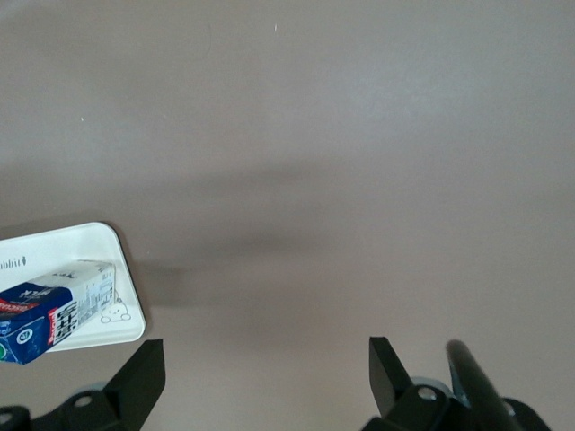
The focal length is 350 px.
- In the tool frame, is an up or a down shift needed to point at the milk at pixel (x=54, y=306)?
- Down.
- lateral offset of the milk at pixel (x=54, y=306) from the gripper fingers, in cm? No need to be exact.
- Left 29 centimetres.
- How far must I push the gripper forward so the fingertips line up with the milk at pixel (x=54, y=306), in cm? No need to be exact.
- Around 28 centimetres.
